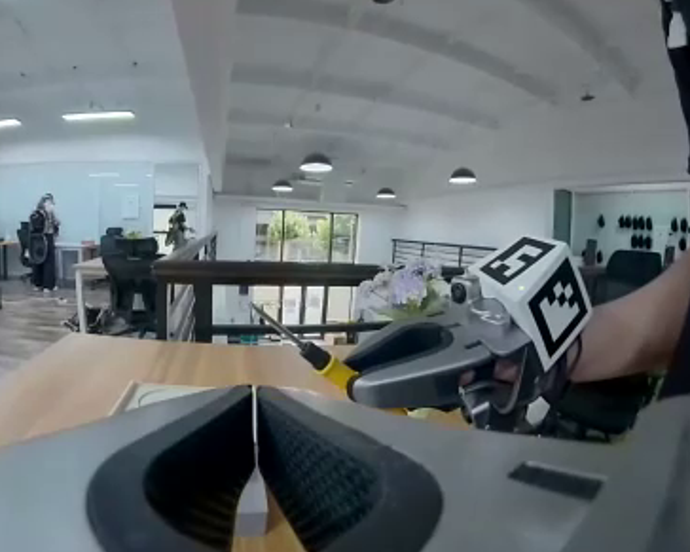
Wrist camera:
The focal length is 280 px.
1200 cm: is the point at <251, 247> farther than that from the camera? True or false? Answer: false
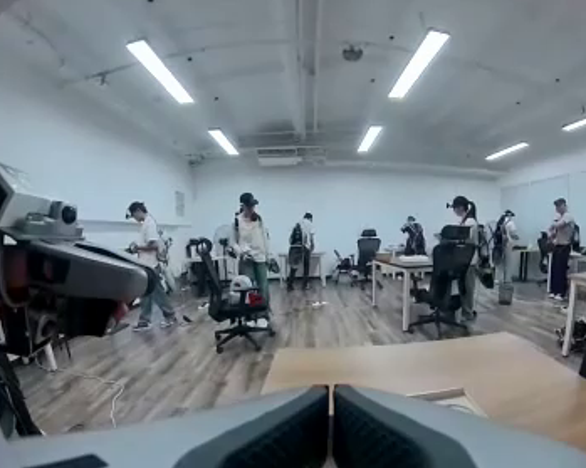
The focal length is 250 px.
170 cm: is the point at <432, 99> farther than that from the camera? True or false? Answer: true
